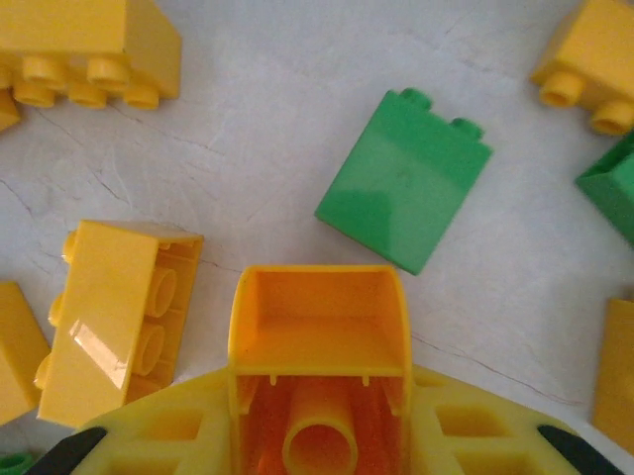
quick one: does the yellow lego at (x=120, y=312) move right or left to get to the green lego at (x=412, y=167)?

Right

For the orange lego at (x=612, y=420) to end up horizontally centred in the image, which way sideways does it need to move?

Left

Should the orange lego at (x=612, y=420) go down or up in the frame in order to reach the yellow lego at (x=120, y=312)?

Up

